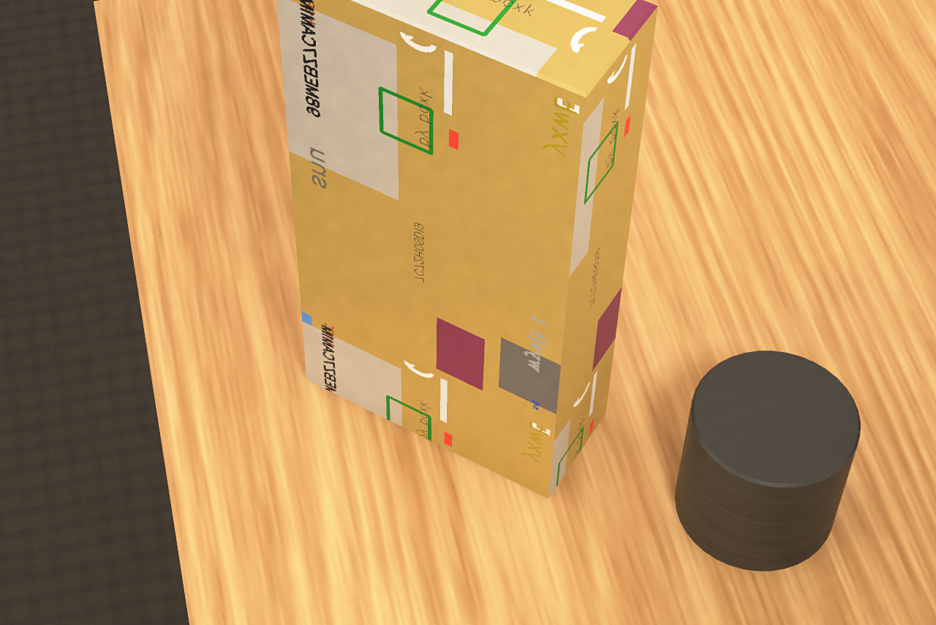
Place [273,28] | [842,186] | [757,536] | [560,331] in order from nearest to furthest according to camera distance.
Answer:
[560,331], [757,536], [842,186], [273,28]

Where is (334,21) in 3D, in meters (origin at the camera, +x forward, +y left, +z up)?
(0.458, 0.033, 0.071)

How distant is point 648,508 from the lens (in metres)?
0.557

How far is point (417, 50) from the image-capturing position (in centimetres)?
44.9

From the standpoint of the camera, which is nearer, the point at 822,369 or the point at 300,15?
the point at 300,15

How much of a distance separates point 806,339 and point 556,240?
0.157 metres

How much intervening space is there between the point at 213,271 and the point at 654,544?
17.2 centimetres

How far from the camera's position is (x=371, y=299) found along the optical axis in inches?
21.02

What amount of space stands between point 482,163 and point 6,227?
48.33 inches

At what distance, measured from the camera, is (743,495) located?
20.35 inches

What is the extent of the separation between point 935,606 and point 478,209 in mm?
182

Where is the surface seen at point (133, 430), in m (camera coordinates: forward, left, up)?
(1.490, 0.266, -0.094)

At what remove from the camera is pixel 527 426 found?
1.761ft

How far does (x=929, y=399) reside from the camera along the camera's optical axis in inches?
23.03

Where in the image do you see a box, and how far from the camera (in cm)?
(466,212), 48.3 cm

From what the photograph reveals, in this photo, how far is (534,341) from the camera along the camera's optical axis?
1.660ft

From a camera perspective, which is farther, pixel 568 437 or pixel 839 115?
pixel 839 115

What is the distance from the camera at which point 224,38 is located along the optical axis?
0.683 meters
